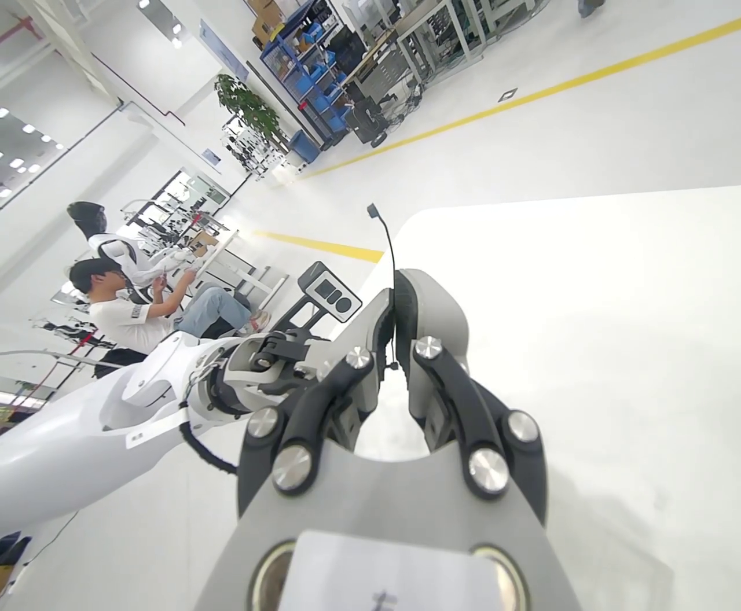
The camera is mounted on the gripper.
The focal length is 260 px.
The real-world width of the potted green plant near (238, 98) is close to 0.5 metres.
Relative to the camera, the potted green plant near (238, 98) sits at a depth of 4.3 metres.
